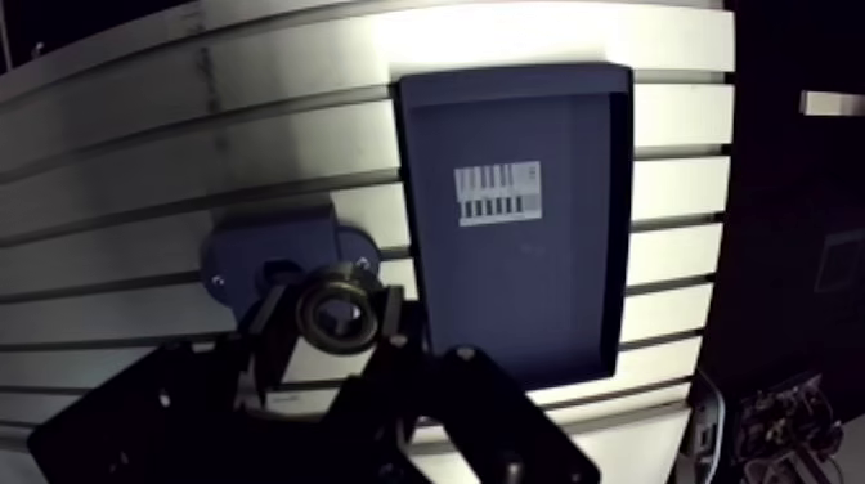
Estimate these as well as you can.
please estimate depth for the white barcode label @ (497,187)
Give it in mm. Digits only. 286
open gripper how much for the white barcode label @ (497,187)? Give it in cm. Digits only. 3
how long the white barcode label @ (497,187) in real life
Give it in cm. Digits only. 5
